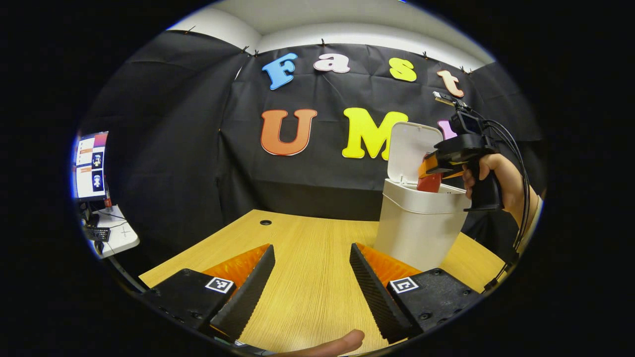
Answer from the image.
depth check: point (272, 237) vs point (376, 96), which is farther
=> point (376, 96)
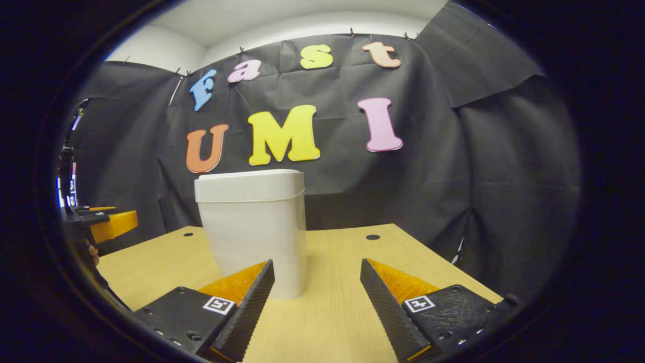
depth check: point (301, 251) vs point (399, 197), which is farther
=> point (399, 197)
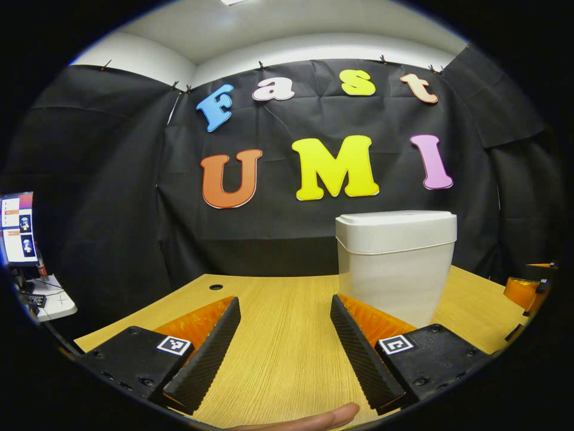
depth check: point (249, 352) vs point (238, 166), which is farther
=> point (238, 166)
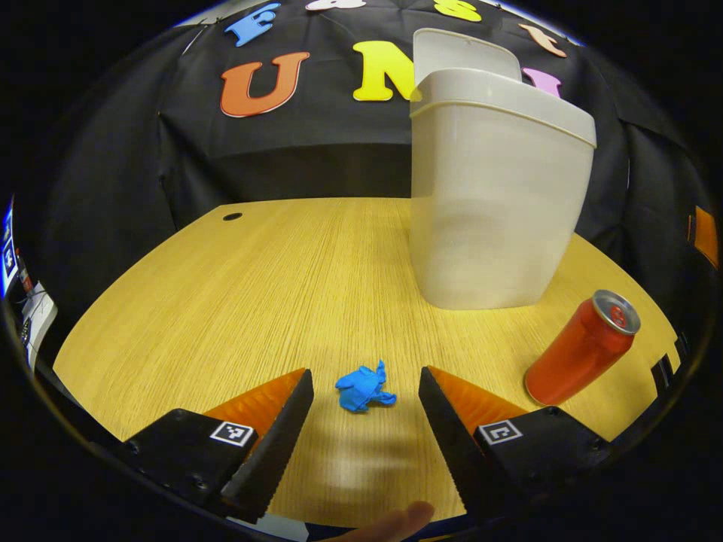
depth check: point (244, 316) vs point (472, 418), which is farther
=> point (244, 316)
